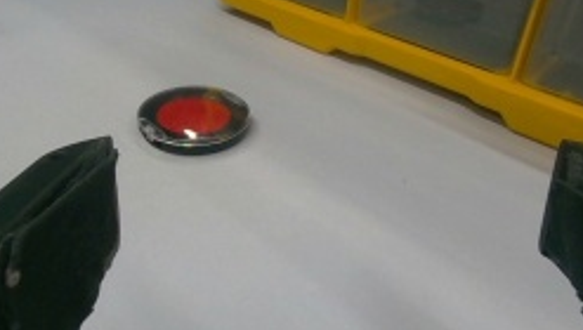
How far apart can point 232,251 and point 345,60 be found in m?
0.209

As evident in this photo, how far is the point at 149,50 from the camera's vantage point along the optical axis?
0.362 meters

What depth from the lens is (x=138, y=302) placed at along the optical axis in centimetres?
18.5

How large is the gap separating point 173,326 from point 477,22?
24.3 cm

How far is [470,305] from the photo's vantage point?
7.74 inches

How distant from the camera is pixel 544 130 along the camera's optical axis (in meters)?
0.292

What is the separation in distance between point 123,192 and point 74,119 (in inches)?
2.95

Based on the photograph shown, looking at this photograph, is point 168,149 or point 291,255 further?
point 168,149

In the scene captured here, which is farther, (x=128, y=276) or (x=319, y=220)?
(x=319, y=220)

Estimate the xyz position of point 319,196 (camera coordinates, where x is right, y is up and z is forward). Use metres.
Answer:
(0.013, -0.015, 0.243)

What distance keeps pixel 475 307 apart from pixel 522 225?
61 mm

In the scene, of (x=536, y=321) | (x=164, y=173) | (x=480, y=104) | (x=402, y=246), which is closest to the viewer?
(x=536, y=321)

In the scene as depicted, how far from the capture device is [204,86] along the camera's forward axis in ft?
1.061

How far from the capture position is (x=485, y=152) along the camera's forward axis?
28.5cm

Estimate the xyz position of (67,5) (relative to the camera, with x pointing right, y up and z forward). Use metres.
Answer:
(-0.192, 0.136, 0.425)

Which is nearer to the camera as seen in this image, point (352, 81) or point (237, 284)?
point (237, 284)

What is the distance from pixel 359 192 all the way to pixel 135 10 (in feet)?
0.939

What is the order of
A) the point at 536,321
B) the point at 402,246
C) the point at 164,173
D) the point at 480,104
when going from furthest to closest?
1. the point at 480,104
2. the point at 164,173
3. the point at 402,246
4. the point at 536,321

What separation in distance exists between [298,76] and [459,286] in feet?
0.619

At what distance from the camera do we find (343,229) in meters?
0.225

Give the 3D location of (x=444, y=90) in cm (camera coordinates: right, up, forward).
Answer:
(10.2, 5.0, 34.3)

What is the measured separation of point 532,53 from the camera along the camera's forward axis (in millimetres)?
289

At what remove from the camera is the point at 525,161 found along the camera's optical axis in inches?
11.00
